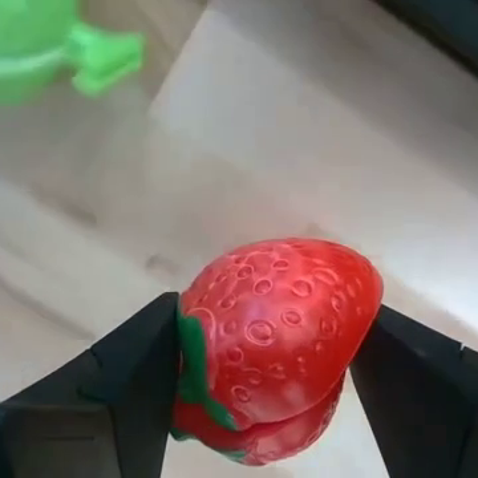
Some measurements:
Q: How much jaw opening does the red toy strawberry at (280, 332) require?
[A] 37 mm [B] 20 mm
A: [A]
